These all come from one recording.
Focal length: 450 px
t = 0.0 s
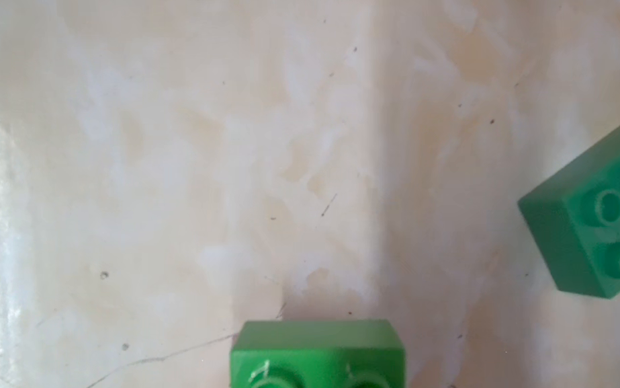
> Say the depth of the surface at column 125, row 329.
4.4 in
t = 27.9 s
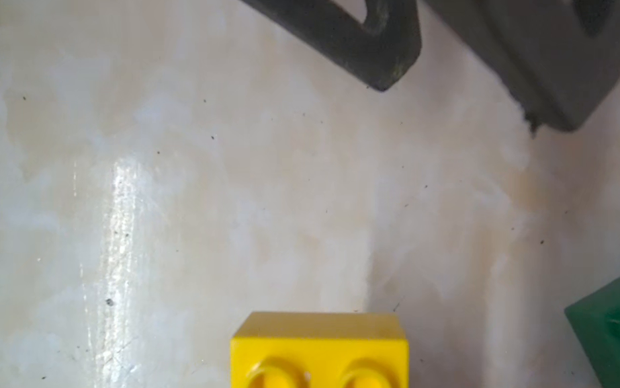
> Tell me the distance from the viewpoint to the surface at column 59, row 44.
7.0 in
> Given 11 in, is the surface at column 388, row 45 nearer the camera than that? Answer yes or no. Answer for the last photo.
Yes
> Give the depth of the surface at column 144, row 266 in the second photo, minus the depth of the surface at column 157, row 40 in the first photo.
1.7 in
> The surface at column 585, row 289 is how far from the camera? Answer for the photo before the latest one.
5.1 in
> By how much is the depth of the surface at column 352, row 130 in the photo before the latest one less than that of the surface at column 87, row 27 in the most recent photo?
1.9 in
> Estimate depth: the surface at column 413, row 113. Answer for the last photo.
6.8 in
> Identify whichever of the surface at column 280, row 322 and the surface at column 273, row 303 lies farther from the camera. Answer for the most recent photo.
The surface at column 273, row 303
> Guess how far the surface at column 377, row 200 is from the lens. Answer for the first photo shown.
5.1 in
